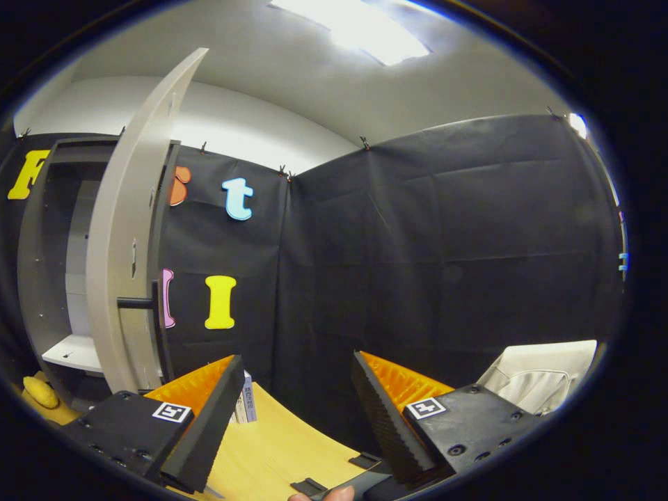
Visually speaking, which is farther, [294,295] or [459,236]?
[294,295]

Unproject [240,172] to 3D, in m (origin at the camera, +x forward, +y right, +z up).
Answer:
(1.018, -0.472, 0.472)

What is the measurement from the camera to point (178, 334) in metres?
0.689

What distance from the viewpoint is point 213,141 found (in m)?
0.964

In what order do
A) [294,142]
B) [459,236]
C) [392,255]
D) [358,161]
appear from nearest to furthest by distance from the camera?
1. [459,236]
2. [392,255]
3. [358,161]
4. [294,142]

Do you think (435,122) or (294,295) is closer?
(294,295)

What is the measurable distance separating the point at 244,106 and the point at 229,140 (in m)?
0.472

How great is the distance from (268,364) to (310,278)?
1.855 ft

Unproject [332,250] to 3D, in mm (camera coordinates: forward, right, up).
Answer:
(917, -3, -2)

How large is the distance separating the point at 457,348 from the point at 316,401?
0.681 metres

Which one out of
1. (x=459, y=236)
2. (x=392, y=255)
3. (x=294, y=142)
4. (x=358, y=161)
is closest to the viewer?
(x=459, y=236)

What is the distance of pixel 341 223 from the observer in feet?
2.991

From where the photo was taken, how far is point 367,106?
156.5 cm

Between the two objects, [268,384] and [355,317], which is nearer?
[355,317]

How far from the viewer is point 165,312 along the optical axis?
664mm

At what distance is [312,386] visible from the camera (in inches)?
32.71

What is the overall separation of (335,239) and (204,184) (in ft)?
2.194

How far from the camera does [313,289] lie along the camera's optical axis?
3.140ft

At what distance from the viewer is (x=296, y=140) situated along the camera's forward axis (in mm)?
1469

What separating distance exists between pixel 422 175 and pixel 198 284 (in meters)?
1.002

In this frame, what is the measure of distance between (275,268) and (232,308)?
318mm

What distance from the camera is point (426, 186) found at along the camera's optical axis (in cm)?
69.1

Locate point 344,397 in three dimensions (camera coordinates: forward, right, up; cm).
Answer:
(71.8, 7.3, -67.0)
